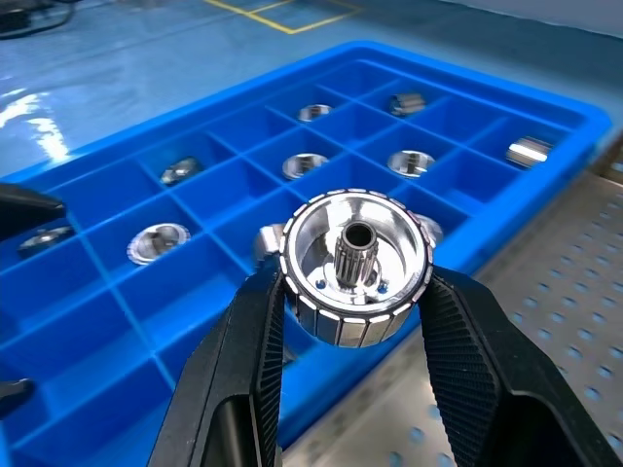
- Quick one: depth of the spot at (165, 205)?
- Roughly 244mm.
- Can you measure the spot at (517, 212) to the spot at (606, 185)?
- Roughly 136mm.
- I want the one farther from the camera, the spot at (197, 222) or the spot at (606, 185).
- The spot at (606, 185).
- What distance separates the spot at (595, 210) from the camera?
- Roughly 265mm.
